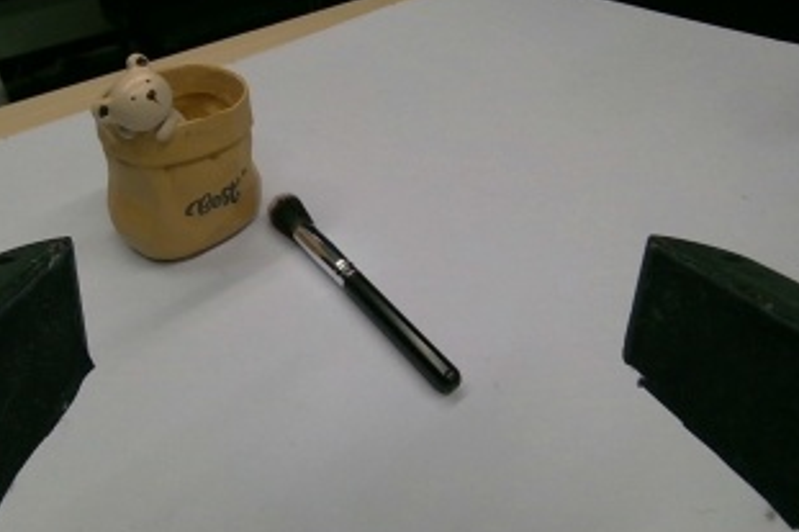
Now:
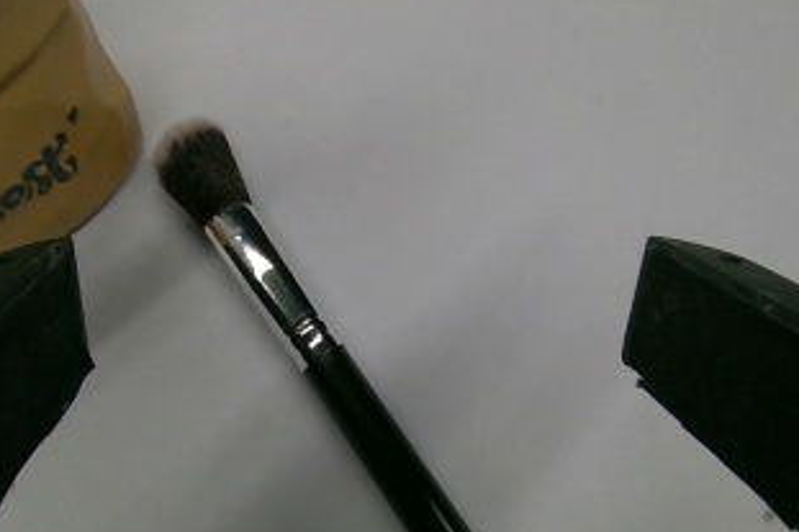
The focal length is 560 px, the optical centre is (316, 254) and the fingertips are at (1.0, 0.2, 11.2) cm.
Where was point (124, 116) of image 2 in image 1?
[258, 186]
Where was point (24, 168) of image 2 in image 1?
[223, 188]
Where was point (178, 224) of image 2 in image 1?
[277, 239]
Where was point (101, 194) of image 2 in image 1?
[243, 219]
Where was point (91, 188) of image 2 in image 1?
[241, 214]
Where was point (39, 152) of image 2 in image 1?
[229, 183]
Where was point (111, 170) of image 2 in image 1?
[249, 210]
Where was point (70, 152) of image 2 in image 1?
[239, 189]
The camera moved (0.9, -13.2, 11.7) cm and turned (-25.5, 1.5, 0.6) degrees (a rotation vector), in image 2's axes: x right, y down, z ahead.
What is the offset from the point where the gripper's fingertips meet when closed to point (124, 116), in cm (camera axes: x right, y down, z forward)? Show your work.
Match in image 1: (258, 186)
Lens distortion: small
Without the rotation = (258, 186) rotated by (25.5, -1.5, -0.6) degrees = (229, -102)
Shift in y = -102 - 116 = -218 px
Pixels from centre = -102 - 254 = -356 px
Depth = (focal length * move down - pixels from centre * move ahead) / shift = (560 * (-13.2) - (-356) * 11.7) / (-218) = (-7392 - (-4165.2)) / (-218) = -3226.8 / (-218) = 14.8 cm
Right of the camera = (x - centre x) * depth / focal length = (124 - 316) * 14.8 / 560 = -5.1 cm
Down from the camera = (y - centre y) * depth / focal length = (116 - 254) * 14.8 / 560 = -3.6 cm
From the fingertips = (right, down, depth) - fingertips = (-5.1, -3.6, 14.8) - (1.0, 0.2, 11.2) = (-6.1, -3.8, 3.6) cm
Between the fingers? no
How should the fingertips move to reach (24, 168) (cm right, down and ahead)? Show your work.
Match in image 1: (223, 188)
Lens distortion: small
Without the rotation = (223, 188) rotated by (25.5, -1.5, -0.6) degrees = (188, -99)
Shift in y = -99 - 168 = -267 px
Pixels from centre = -99 - 254 = -353 px
Depth = (focal length * move down - pixels from centre * move ahead) / shift = (560 * (-13.2) - (-353) * 11.7) / (-267) = (-7392 - (-4130.1)) / (-267) = -3261.9 / (-267) = 12.2 cm
Right of the camera = (x - centre x) * depth / focal length = (24 - 316) * 12.2 / 560 = -6.4 cm
Down from the camera = (y - centre y) * depth / focal length = (168 - 254) * 12.2 / 560 = -1.9 cm
From the fingertips = (right, down, depth) - fingertips = (-6.4, -1.9, 12.2) - (1.0, 0.2, 11.2) = (-7.4, -2.1, 1.0) cm
Between the fingers? no
